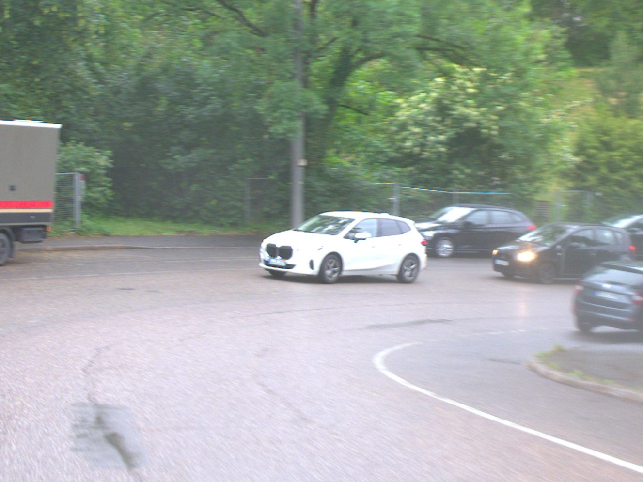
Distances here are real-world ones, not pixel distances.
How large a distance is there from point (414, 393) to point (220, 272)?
20.6 metres

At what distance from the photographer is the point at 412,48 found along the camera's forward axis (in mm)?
45129

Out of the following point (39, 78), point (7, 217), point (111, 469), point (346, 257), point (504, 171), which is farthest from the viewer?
point (504, 171)

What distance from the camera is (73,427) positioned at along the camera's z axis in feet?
39.5

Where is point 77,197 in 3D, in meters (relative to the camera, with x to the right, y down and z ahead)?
(-6.52, -1.16, 44.32)

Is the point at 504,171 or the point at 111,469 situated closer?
the point at 111,469

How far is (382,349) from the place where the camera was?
70.9ft

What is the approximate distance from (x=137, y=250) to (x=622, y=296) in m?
12.6

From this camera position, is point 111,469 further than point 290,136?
No

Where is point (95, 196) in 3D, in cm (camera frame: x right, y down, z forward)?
(-598, -116, 4392)

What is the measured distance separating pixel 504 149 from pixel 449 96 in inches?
118

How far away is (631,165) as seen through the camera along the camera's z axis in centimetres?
5466

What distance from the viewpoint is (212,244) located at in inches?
1658

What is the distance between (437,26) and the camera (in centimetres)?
4770

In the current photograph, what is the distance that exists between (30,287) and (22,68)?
15.0 m

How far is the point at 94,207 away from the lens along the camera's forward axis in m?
43.8

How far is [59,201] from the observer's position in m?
36.1

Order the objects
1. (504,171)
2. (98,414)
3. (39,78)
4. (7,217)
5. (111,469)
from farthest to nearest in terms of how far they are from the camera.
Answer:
(504,171), (39,78), (7,217), (98,414), (111,469)

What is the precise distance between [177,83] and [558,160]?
12585 mm

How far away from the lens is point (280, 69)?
5045 cm

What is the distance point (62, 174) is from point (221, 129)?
627 inches

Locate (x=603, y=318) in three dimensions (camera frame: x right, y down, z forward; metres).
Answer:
(5.38, 1.48, 31.68)

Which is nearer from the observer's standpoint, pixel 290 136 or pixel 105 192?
pixel 105 192
